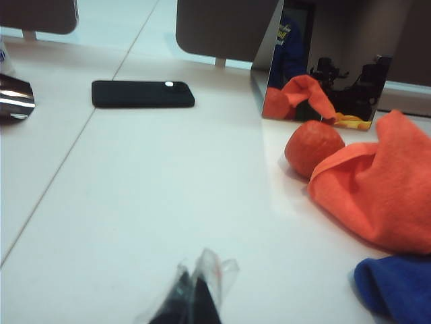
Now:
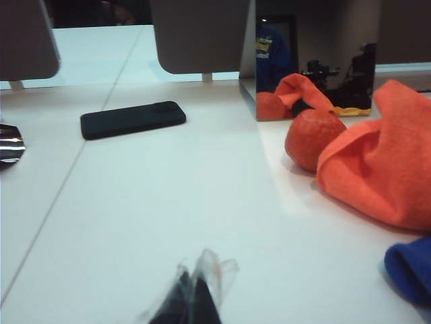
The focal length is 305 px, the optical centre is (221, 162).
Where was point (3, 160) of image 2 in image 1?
[11, 114]
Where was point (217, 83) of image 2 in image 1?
[229, 70]
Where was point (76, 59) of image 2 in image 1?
[90, 16]
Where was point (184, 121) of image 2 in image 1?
[193, 106]
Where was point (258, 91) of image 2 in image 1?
[268, 87]
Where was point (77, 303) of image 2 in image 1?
[79, 266]
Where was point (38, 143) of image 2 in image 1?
[47, 102]
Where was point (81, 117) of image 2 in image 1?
[93, 83]
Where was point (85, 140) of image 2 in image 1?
[95, 107]
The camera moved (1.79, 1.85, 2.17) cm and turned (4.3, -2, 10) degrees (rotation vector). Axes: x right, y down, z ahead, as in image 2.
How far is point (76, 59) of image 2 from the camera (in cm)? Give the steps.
Same point in image 1: (90, 16)
Lens distortion: small
With the camera's turn undone = (90, 16) rotated by (-4.3, 2, -10) degrees = (86, 68)
Shift in x = 86 - 76 = 10 px
Pixels from centre = 86 - 221 = -135 px
Depth = (focal length * move right - pixels from centre * move ahead) / shift = (305 * 1.79 - (-135) * 2.17) / 10 = (545.95 - (-292.95)) / 10 = 838.9 / 10 = 83.9 cm
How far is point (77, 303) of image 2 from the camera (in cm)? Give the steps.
Same point in image 1: (79, 266)
Lens distortion: small
With the camera's turn undone = (79, 266) rotated by (-4.3, 2, -10) degrees = (110, 313)
Shift in x = 110 - 77 = 33 px
Pixels from centre = 110 - 221 = -111 px
Depth = (focal length * move right - pixels from centre * move ahead) / shift = (305 * 1.79 - (-111) * 2.17) / 33 = (545.95 - (-240.87)) / 33 = 786.82 / 33 = 23.8 cm
